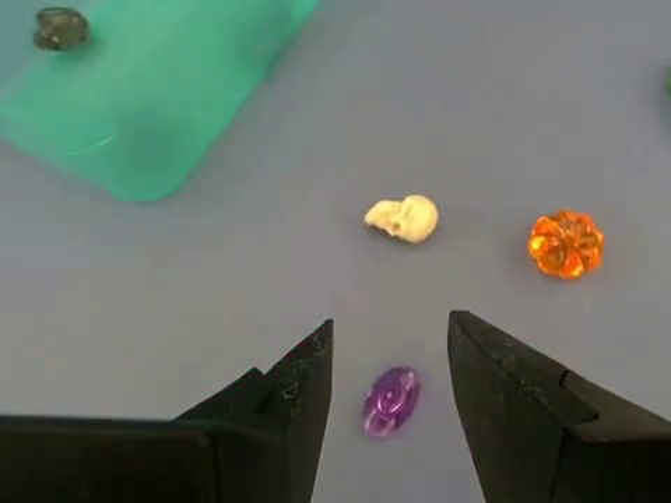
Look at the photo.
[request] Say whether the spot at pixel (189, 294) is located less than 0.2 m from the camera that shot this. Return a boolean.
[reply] True
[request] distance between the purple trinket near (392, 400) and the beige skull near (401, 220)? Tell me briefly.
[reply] Looks like 0.060 m.
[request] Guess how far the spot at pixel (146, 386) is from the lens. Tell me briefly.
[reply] Estimated at 0.154 m.
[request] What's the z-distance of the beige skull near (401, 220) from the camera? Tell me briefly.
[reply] Roughly 0.156 m from the viewpoint.
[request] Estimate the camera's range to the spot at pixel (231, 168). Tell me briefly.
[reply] About 0.186 m from the camera.
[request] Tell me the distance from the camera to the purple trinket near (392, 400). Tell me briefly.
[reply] Approximately 0.141 m.
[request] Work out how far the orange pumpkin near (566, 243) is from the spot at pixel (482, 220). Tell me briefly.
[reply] I get 0.029 m.
